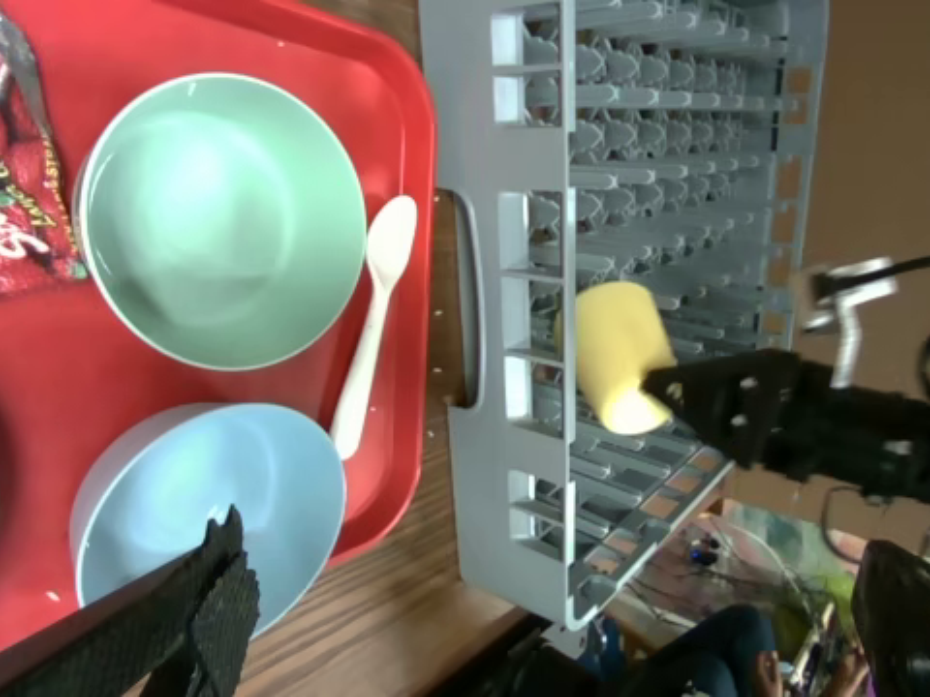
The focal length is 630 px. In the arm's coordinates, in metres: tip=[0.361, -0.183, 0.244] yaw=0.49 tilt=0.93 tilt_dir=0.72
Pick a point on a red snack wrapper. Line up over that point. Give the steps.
Red snack wrapper: at (4, 242)
Where the gripper would land: (34, 325)
Gap right in the image ≈ -0.004 m
Gap up in the image ≈ 0.033 m
Image right, in the arm's axes = (cos(yaw), sin(yaw)) = (cos(0.49), sin(0.49)) = (0.882, 0.471)
Image up, in the arm's axes = (-sin(yaw), cos(yaw)) = (-0.471, 0.882)
Move = gap right × image right + gap up × image up = -0.004 × (0.882, 0.471) + 0.033 × (-0.471, 0.882) = (-0.019, 0.027) m
New position = tip + move = (0.361, -0.183) + (-0.019, 0.027) = (0.342, -0.156) m
Length of the move = √((-0.019)² + 0.027²) = 0.033 m
Lined up before the move (within 0.02 m)? 0.033 ≥ 0.02, so no
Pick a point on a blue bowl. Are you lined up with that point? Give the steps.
Blue bowl: at (208, 457)
Where the gripper would land: (34, 325)
Gap right in the image ≈ 0.055 m
Gap up in the image ≈ -0.077 m
Image right, in the arm's axes = (cos(yaw), sin(yaw)) = (cos(0.49), sin(0.49)) = (0.882, 0.471)
Image up, in the arm's axes = (-sin(yaw), cos(yaw)) = (-0.471, 0.882)
Move = gap right × image right + gap up × image up = 0.055 × (0.882, 0.471) + (-0.077) × (-0.471, 0.882) = (0.085, -0.042) m
New position = tip + move = (0.361, -0.183) + (0.085, -0.042) = (0.446, -0.225) m
Length of the move = √(0.085² + (-0.042)²) = 0.095 m
Lined up (within 0.02 m)? 0.095 ≥ 0.02, so no
